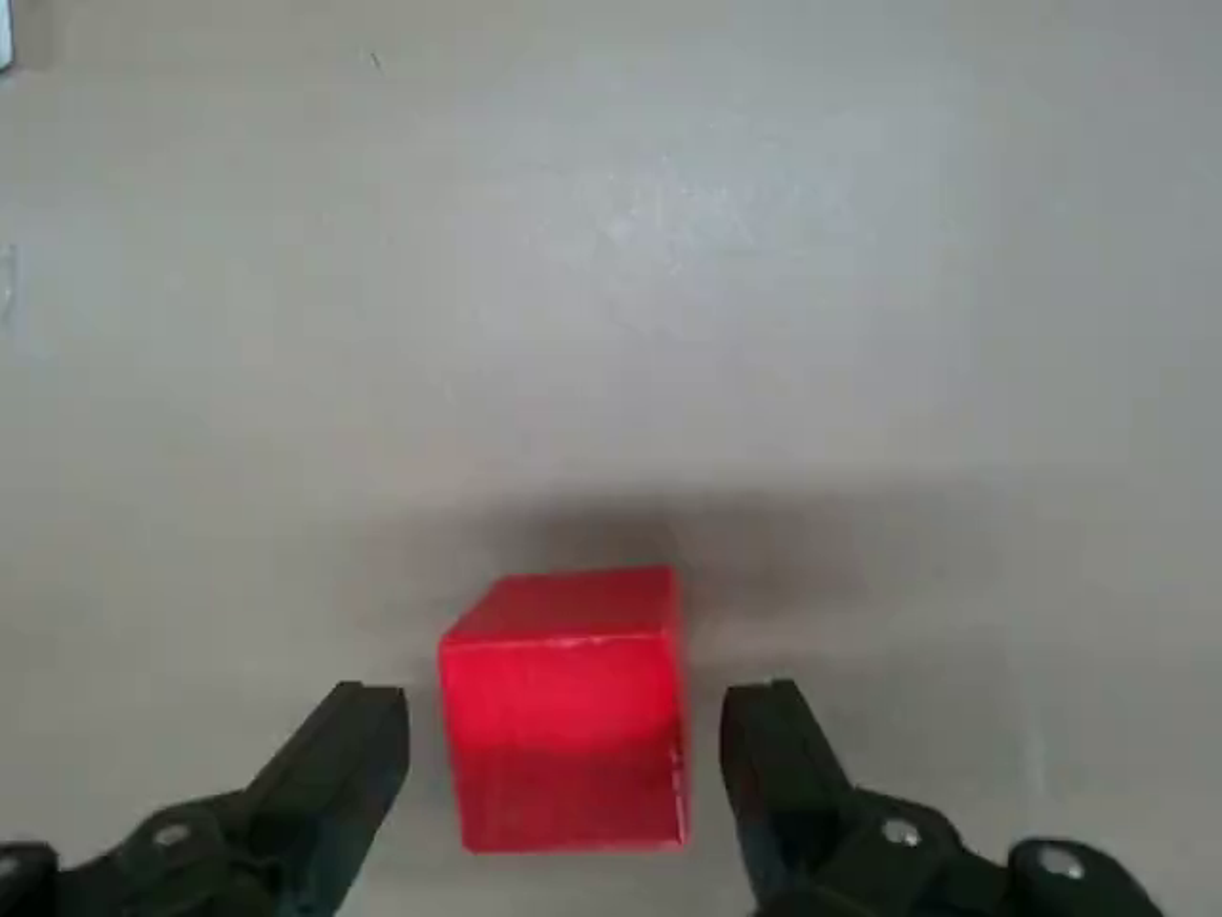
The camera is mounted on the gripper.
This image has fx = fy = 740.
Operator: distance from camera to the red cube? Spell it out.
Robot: One hundred thirty-eight millimetres.
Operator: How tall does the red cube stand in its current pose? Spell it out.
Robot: Fifty-nine millimetres.
